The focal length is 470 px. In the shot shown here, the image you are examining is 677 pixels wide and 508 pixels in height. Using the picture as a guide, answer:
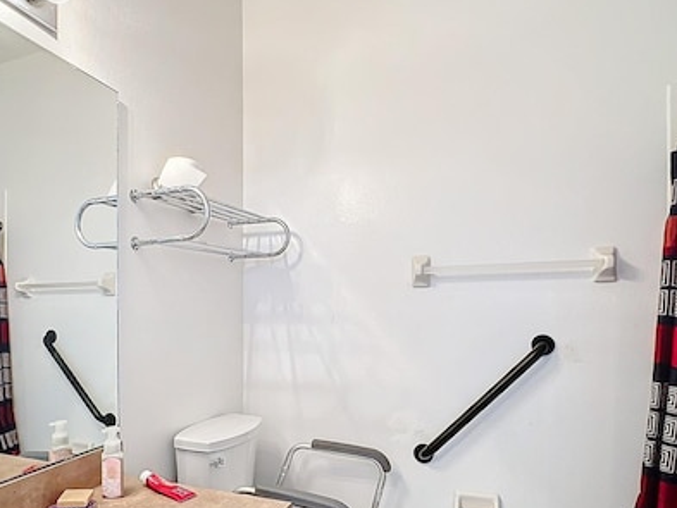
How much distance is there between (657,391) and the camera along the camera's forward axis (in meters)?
1.49

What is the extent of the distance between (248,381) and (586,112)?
163 centimetres

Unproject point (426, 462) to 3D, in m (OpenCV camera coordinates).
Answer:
(0.33, 0.80, 1.75)

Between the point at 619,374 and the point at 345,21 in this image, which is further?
the point at 345,21

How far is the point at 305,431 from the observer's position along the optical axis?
6.25 ft

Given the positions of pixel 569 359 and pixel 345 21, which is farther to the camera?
pixel 345 21

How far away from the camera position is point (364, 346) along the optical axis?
189 centimetres

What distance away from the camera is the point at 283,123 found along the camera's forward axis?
2.10 metres

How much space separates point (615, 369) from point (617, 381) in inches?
1.6

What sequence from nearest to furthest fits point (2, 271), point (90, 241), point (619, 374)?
point (2, 271) < point (90, 241) < point (619, 374)

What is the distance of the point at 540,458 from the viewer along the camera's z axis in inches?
66.3

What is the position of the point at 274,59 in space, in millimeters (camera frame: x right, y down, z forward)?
(-300, -842, 2156)

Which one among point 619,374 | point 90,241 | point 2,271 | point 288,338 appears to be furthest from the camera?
point 288,338

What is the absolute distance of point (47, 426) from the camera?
40.3 inches

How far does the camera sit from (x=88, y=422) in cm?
112

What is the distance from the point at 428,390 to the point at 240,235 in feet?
3.35

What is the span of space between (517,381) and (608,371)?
0.28m

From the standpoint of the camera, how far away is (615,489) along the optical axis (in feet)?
5.34

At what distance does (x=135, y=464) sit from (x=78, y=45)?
120 centimetres

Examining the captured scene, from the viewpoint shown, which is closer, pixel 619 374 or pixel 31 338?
pixel 31 338

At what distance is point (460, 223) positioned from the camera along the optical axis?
1.86 meters

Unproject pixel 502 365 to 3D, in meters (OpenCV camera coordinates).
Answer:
(0.58, 0.42, 1.75)

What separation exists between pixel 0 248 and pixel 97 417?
506mm
